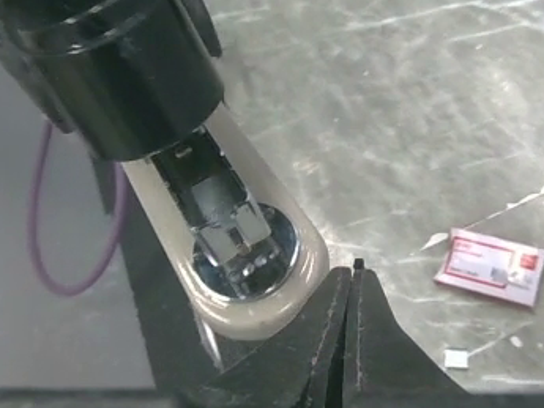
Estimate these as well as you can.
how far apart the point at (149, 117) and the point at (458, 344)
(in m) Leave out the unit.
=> 0.343
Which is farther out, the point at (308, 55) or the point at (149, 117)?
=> point at (308, 55)
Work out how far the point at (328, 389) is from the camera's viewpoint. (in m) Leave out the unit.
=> 0.081
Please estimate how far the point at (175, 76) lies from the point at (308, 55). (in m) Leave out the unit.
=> 0.420
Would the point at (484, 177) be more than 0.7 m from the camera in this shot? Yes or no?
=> No.
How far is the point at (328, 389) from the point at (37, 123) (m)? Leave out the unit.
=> 0.577
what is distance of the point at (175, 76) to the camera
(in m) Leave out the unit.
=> 0.108
